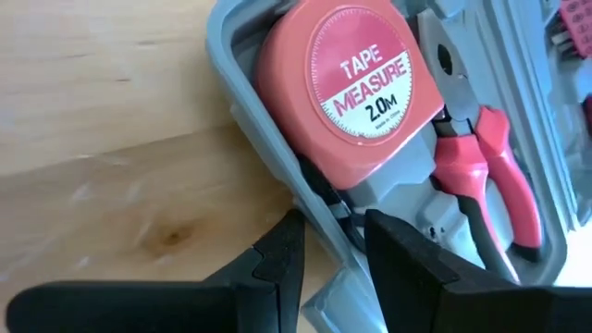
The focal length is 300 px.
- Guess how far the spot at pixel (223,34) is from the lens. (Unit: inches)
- The camera is 3.2 in from the spot at pixel (223,34).
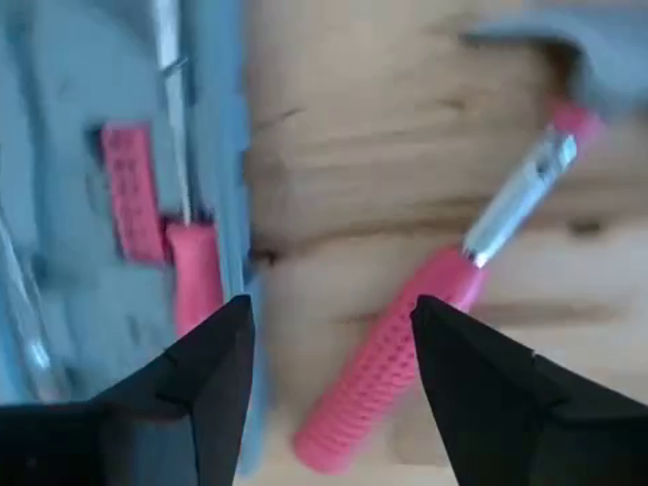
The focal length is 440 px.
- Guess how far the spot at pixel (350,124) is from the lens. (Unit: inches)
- The camera is 5.9 in from the spot at pixel (350,124).
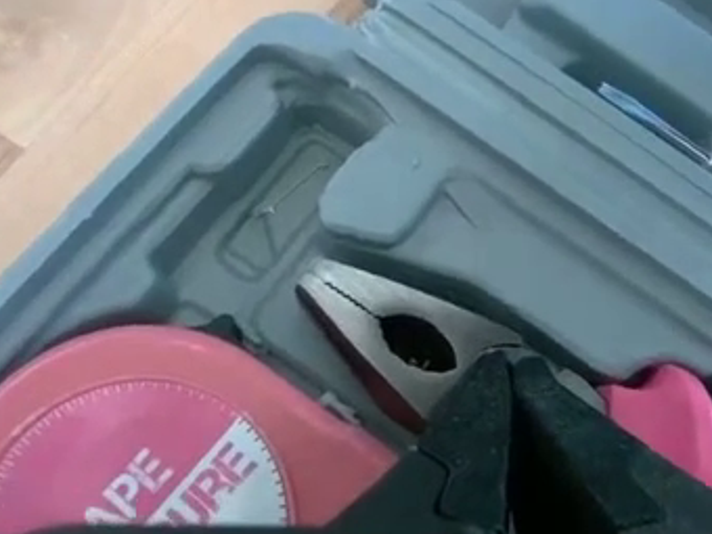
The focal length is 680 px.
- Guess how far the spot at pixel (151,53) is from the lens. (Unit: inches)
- The camera is 5.7 in from the spot at pixel (151,53).
